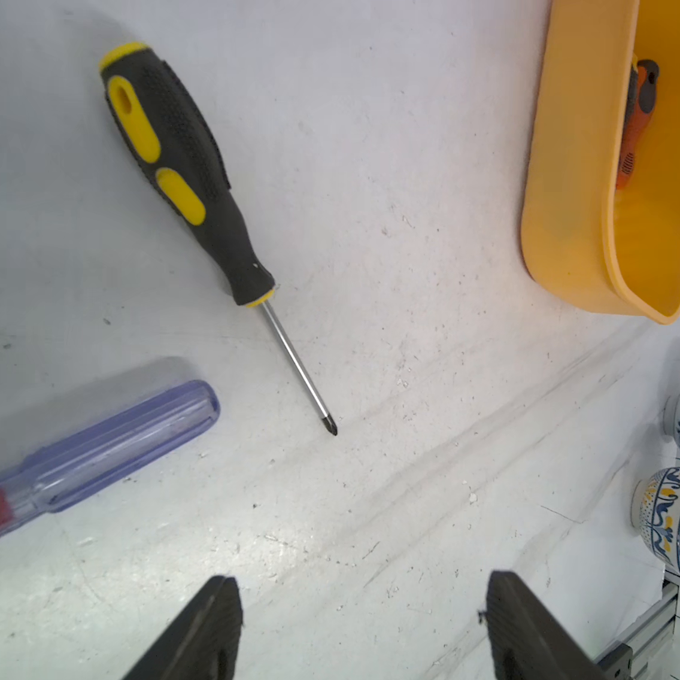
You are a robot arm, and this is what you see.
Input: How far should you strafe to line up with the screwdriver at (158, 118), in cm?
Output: 5.8 cm left
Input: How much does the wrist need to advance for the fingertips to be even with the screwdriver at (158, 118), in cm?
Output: roughly 7.9 cm
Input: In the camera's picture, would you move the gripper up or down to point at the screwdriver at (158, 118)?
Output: up
